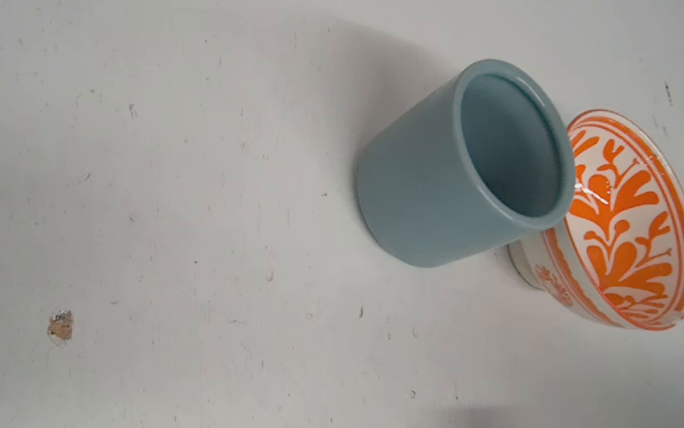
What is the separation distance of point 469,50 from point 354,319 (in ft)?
0.68

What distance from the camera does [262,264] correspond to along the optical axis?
0.861 ft

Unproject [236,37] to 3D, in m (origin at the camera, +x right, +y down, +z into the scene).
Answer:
(-0.056, -0.086, 0.294)

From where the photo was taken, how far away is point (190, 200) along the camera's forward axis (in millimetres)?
249

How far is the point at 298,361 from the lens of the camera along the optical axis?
0.848 ft

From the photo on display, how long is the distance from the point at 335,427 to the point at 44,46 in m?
0.21

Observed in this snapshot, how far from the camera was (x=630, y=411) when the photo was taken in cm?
39.1

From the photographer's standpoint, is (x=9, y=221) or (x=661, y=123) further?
(x=661, y=123)

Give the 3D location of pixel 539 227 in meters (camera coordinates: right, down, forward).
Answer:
(0.081, 0.006, 0.266)

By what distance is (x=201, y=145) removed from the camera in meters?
0.26

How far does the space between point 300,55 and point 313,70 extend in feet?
0.03

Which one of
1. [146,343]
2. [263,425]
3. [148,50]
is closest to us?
[146,343]

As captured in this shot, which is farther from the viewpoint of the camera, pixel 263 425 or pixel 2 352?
pixel 263 425

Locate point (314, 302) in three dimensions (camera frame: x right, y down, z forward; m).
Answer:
(-0.015, 0.041, 0.273)

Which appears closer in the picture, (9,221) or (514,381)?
(9,221)

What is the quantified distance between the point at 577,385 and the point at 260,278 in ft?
0.71

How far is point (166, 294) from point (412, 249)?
0.13 metres

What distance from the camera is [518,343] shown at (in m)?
0.35

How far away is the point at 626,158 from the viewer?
0.38 m

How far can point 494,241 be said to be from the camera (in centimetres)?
27.5

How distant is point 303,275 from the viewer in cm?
27.4

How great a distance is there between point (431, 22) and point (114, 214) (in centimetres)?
25.2

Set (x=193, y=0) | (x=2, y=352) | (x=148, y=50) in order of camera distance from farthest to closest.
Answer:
(x=193, y=0) → (x=148, y=50) → (x=2, y=352)
